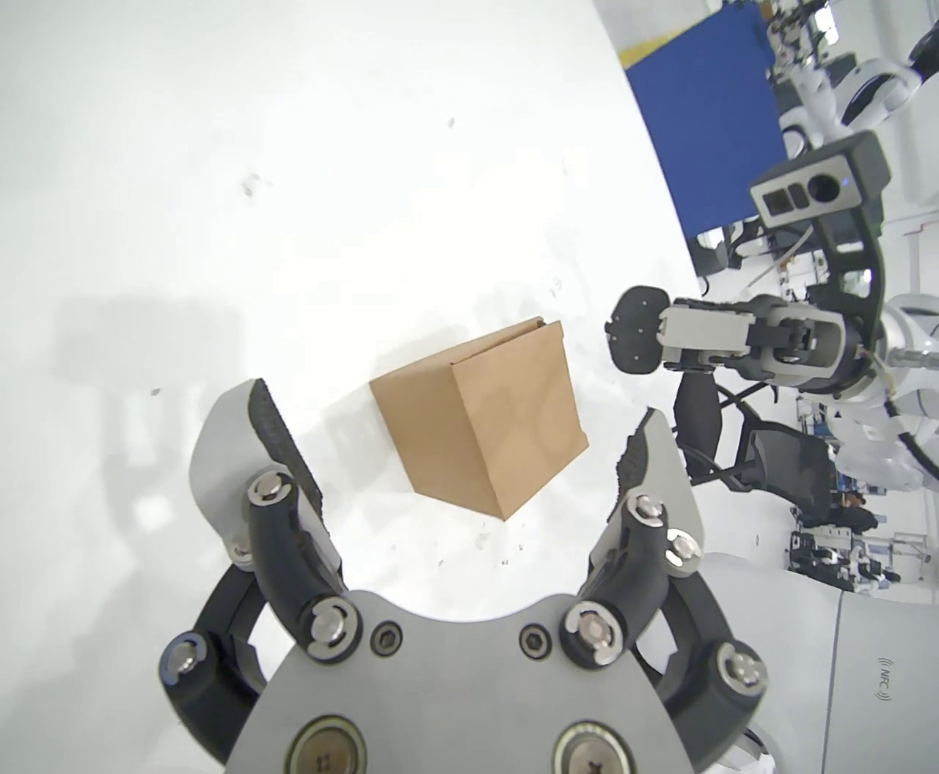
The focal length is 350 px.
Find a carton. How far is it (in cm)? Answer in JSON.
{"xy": [484, 421], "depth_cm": 16.6}
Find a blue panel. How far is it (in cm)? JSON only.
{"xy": [705, 109], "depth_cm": 104.0}
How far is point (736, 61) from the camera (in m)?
0.93
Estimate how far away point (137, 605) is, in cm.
13.7
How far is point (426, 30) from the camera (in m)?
0.26
